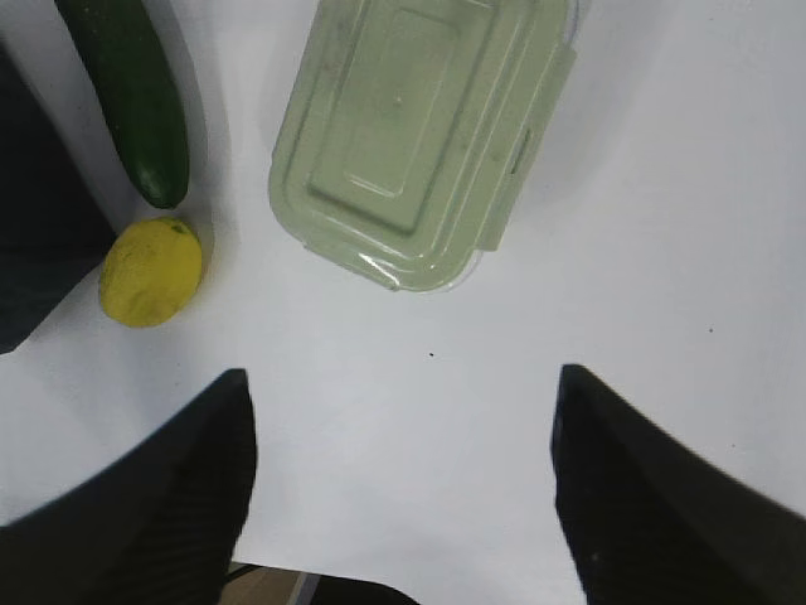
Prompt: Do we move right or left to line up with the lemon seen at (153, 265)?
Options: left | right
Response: left

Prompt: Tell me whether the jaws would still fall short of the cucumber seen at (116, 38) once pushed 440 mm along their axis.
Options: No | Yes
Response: No

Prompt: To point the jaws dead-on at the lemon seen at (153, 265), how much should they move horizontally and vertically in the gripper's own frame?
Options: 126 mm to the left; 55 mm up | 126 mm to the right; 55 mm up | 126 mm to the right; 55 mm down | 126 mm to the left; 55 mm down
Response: 126 mm to the left; 55 mm down

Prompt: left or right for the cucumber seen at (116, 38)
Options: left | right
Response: left

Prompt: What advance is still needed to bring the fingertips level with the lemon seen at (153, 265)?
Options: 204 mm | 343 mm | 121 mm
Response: 204 mm

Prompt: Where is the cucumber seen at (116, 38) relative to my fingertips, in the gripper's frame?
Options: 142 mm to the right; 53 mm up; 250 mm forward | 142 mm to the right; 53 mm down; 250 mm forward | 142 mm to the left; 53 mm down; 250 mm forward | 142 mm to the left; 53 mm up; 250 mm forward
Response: 142 mm to the left; 53 mm up; 250 mm forward

